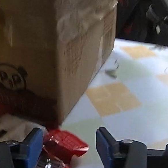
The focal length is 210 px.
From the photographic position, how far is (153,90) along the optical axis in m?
0.267

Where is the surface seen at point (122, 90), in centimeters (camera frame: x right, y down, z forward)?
(4.8, 0.8, 26.7)

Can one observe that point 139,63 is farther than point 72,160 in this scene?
Yes

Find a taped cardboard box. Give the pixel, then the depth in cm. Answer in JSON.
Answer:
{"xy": [12, 5], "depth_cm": 15.3}

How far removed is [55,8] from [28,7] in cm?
2.2

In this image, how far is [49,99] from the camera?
195mm

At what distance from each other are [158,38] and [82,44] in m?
0.647

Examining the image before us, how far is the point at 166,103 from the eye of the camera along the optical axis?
24.4cm

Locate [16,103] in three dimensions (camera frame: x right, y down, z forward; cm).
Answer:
(-7.0, 2.1, 21.6)

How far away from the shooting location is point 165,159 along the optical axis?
3.36 inches

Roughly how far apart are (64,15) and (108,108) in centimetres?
12.0

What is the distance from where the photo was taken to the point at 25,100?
0.207 m

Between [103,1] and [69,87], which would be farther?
[103,1]

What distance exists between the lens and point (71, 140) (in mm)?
181

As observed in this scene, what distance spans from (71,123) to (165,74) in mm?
168

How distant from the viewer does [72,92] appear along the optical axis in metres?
0.217

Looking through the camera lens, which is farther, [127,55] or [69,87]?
[127,55]

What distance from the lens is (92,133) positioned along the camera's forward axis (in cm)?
20.6
